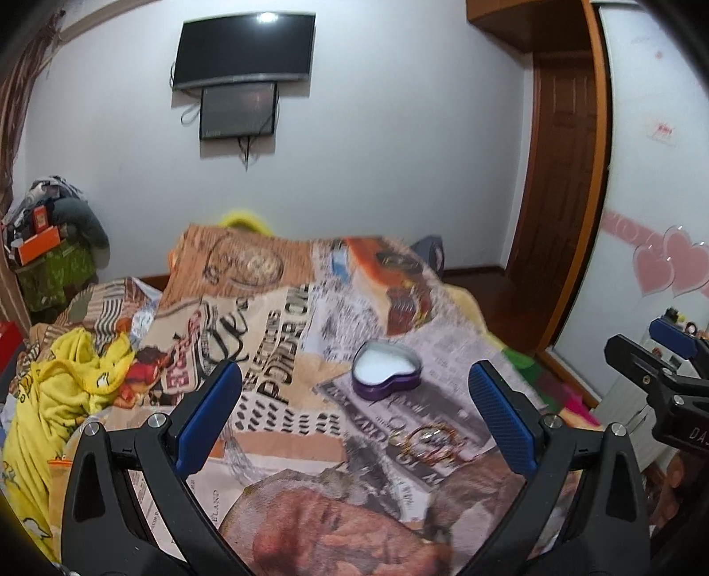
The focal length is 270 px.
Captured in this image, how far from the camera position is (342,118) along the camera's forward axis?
1282mm

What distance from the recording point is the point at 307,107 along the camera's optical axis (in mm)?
1201

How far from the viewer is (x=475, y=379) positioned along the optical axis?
0.343 feet

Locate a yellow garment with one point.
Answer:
(58,399)

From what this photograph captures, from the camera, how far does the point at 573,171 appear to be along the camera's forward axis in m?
1.290

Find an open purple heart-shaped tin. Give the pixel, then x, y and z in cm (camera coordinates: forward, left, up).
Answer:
[386,369], at (37.1, -4.4, -11.8)

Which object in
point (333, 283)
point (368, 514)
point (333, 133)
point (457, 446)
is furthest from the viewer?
point (333, 133)

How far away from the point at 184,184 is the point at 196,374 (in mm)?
1261

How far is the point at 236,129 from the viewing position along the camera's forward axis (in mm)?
1084

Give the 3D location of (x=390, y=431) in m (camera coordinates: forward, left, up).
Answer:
(0.287, -0.042, -0.172)

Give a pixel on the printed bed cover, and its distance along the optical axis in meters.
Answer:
[288,337], 0.429 meters

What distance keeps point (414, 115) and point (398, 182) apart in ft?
1.441

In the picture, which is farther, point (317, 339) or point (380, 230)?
point (380, 230)

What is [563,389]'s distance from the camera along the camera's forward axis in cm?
33.0

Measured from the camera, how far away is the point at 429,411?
310mm

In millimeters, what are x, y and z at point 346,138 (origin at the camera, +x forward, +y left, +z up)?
(1340, 48, 805)

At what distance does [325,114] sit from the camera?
1243 millimetres

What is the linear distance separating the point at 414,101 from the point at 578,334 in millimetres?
1553

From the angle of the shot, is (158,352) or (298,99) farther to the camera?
(298,99)

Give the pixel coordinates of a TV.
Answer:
(244,44)

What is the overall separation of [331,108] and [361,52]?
406 mm
